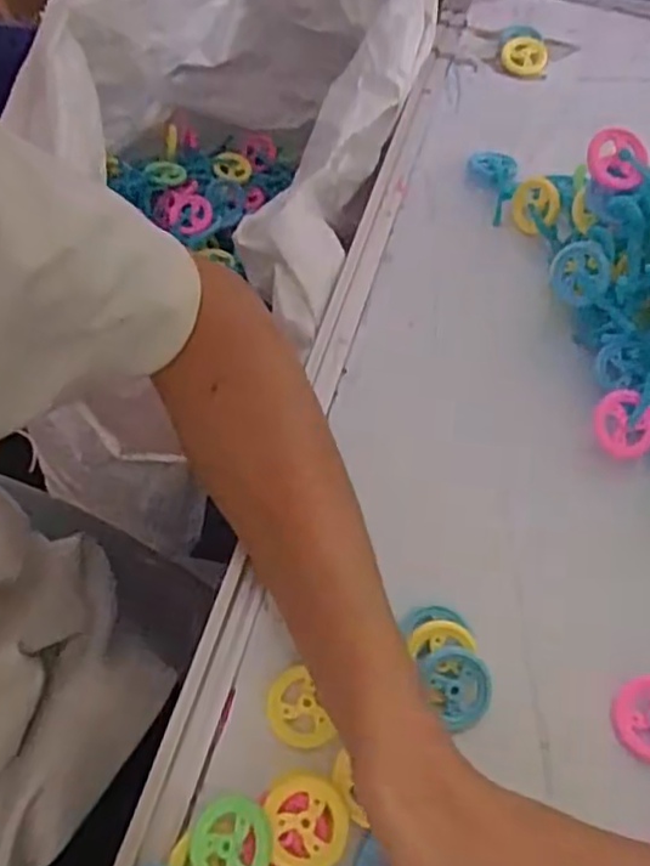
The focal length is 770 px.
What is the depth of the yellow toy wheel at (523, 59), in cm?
53.7
